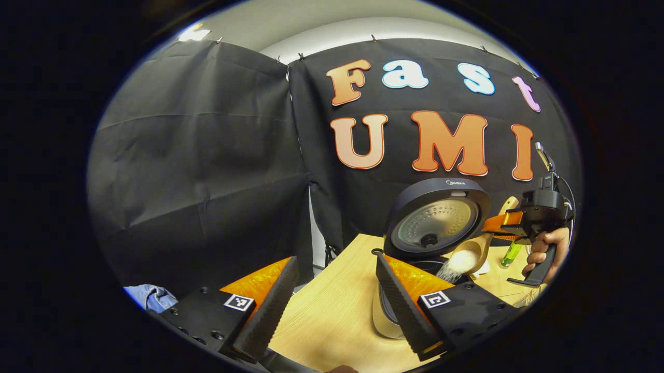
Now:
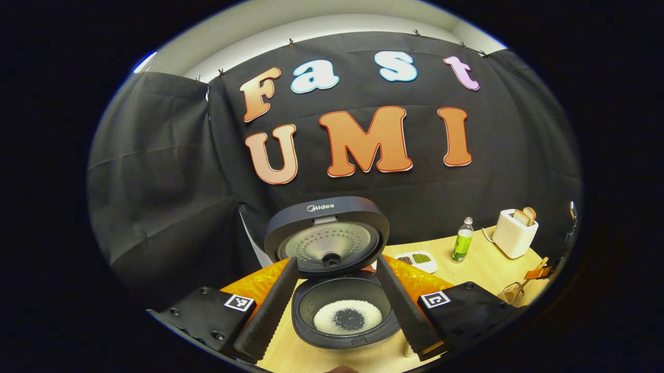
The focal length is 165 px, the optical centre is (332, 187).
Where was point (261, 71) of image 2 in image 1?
[349, 61]
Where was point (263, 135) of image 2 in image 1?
[352, 121]
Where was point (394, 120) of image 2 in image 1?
[477, 128]
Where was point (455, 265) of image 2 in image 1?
[501, 270]
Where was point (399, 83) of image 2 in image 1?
[481, 95]
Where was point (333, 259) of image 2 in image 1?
[432, 239]
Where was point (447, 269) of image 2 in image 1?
[495, 272]
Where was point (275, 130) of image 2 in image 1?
[366, 118]
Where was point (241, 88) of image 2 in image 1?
[328, 73]
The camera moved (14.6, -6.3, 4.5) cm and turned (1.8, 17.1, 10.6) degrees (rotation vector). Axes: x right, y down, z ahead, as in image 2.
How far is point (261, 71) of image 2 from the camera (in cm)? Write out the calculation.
Same point in image 1: (349, 61)
Lens distortion: too large to triangulate
Estimated depth ≈ 68.1 cm
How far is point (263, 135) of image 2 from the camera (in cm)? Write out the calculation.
Same point in image 1: (352, 121)
Lens distortion: too large to triangulate
Estimated depth ≈ 78.2 cm
